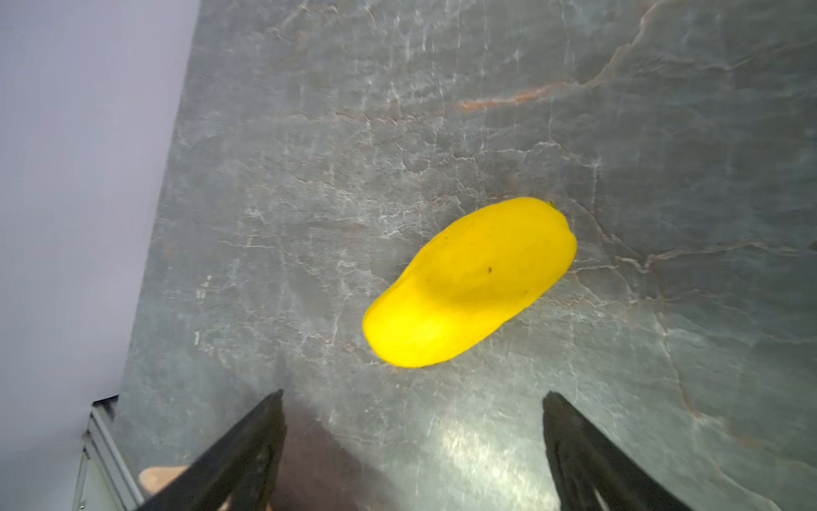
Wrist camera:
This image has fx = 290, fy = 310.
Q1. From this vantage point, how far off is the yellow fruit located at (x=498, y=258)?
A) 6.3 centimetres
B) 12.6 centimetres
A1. B

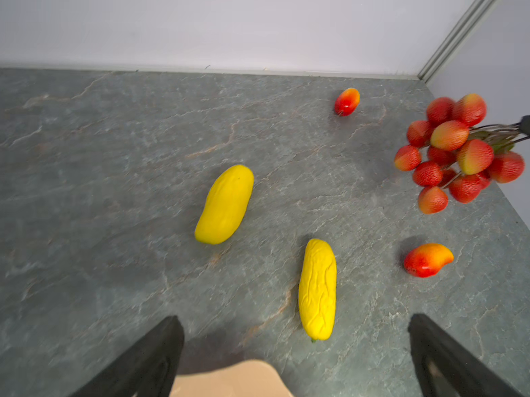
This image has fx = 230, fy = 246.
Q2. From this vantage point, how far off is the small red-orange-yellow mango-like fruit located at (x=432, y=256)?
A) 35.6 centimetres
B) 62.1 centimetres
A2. A

